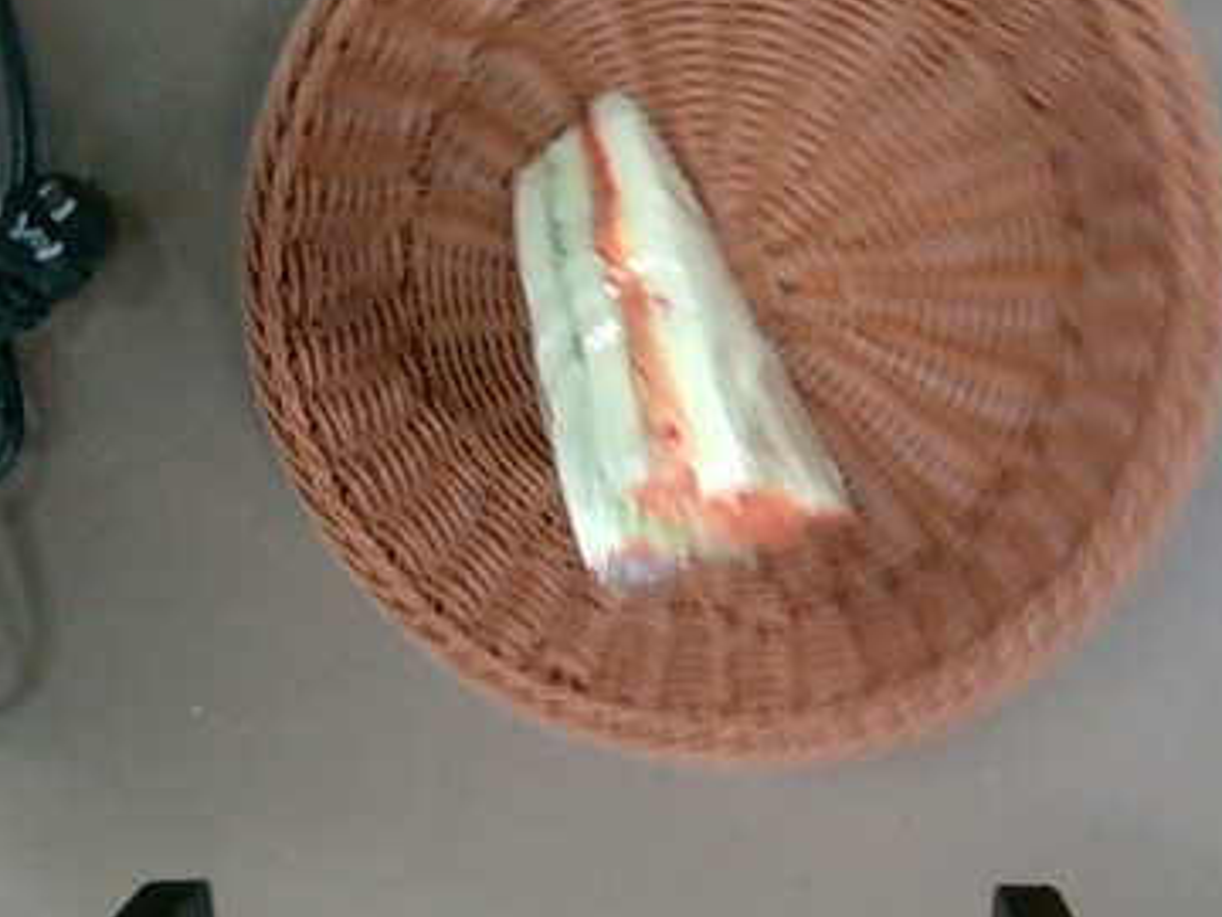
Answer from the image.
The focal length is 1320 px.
Regardless of apparent size in the photo, which is smaller, the round reddish-brown wicker basket at [1081, 59] or the sandwich?
=> The sandwich.
in the photo, does the round reddish-brown wicker basket at [1081, 59] have to go down or up to get to the plug?
=> Down.
Look at the round reddish-brown wicker basket at [1081, 59]: is the plug to its left or its right in the photo?
=> Left.
Seen from the wrist camera, is moving the sandwich toward the round reddish-brown wicker basket at [1081, 59] a move to the right or to the left?
=> Right.
Should the sandwich go down or up in the frame in order to reach the round reddish-brown wicker basket at [1081, 59]?
=> Up.
